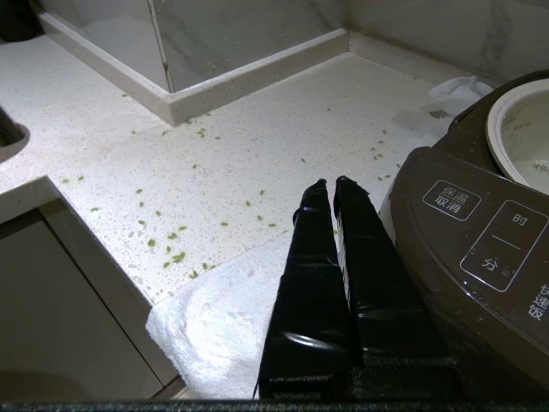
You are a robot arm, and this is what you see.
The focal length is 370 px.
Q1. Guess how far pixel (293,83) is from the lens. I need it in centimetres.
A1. 65.9 cm

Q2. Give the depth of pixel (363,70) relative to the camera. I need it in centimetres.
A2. 69.2 cm

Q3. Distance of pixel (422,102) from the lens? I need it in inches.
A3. 23.8 in

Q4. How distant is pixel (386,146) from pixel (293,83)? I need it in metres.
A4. 0.233 m

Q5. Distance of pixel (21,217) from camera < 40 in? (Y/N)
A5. Y

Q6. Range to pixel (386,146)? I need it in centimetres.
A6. 51.6 cm

